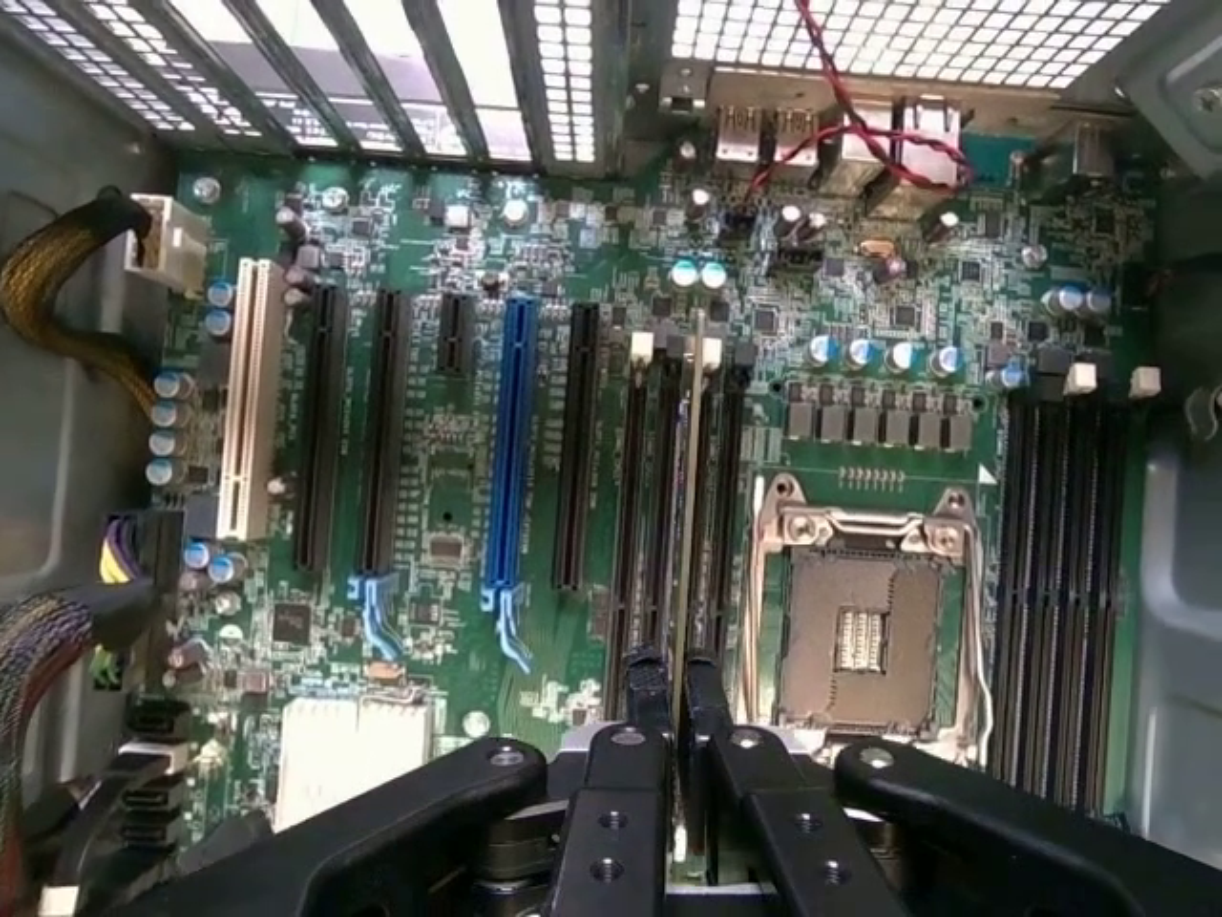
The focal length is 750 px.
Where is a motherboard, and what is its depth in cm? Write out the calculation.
Position in the image: (503, 430)
Opposite edges: (155, 491), (1138, 470)
Apparent size = sqrt((1138 - 155)^2 + (491 - 470)^2) = 983 px
True size ≈ 31.7 cm
Distance from the camera = focal length * true size / apparent size = 750 * 31.7 / 983 = 24.2 cm
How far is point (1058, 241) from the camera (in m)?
0.245
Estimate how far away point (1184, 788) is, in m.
0.222
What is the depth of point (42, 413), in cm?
20.1
